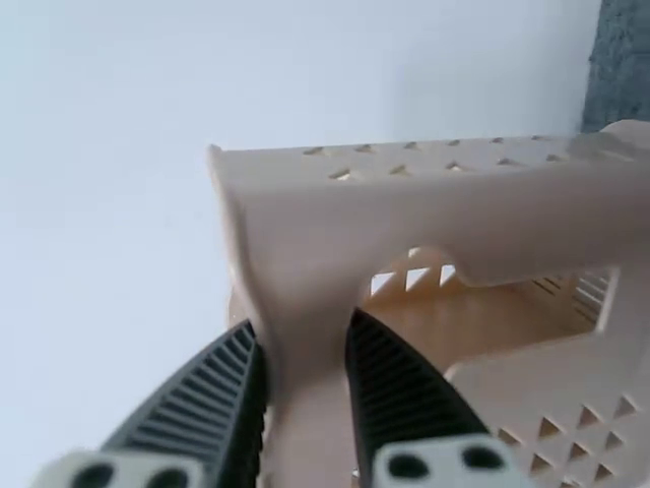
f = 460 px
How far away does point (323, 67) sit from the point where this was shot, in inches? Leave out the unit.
11.7
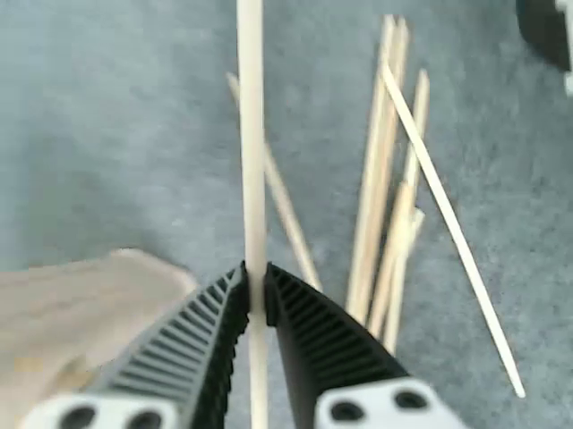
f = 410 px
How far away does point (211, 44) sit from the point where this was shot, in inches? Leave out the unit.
8.8
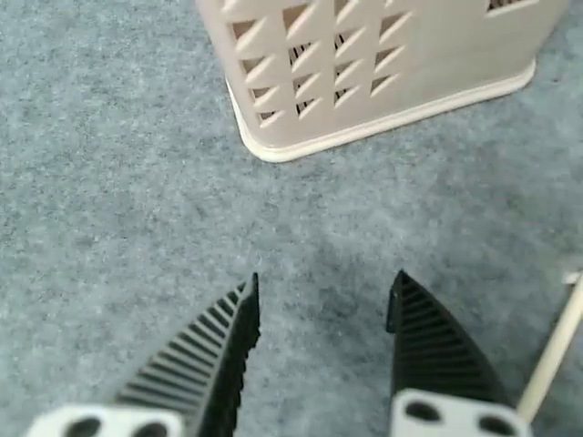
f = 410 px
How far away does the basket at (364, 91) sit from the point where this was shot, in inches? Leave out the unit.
6.3
